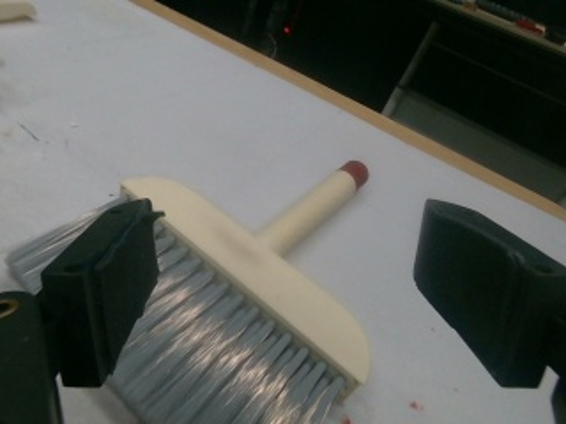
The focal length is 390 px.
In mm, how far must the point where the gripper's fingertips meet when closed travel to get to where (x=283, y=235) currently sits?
130

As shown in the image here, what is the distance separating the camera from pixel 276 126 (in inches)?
14.34

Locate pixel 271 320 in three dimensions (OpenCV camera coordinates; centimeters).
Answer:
(-0.6, 5.1, 18.0)

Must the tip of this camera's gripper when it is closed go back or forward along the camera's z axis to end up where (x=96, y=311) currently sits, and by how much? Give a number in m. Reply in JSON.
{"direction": "back", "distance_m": 0.045}

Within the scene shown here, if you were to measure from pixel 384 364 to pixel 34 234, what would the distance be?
0.195 meters

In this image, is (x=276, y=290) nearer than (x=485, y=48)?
Yes

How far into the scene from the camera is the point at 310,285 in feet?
0.650

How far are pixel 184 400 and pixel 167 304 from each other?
0.043 metres

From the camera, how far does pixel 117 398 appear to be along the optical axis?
147mm

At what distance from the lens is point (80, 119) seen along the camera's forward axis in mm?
275

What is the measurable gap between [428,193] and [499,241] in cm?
29.3

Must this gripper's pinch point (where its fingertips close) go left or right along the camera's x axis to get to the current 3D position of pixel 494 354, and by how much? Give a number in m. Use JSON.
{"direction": "right", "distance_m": 0.041}

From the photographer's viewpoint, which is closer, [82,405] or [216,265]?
[82,405]

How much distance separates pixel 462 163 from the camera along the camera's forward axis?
1.565ft

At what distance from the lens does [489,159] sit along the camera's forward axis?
156.8cm

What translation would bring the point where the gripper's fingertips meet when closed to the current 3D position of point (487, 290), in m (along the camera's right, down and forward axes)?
(0.041, 0.007, -0.032)

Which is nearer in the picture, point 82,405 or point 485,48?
point 82,405

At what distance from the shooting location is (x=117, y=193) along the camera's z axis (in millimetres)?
232

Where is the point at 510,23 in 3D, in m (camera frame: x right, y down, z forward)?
(0.597, -0.497, 1.054)

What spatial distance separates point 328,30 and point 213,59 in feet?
4.931

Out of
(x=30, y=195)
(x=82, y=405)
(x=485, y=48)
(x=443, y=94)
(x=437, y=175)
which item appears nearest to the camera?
(x=82, y=405)

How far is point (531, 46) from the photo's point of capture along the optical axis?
990mm

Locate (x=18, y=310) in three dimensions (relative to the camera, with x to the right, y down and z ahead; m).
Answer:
(-0.044, 0.016, 0.061)

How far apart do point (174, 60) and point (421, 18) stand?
1375 mm

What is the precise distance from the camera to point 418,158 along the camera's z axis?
0.406 m

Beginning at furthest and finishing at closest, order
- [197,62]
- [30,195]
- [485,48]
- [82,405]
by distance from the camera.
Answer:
1. [485,48]
2. [197,62]
3. [30,195]
4. [82,405]

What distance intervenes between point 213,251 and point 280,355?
6.0 cm
